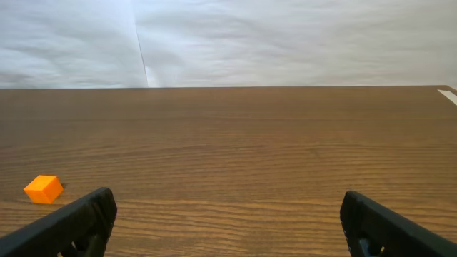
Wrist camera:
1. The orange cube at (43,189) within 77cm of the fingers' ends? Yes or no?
yes
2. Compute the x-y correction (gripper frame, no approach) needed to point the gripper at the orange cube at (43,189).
24.4cm to the left and 13.8cm down
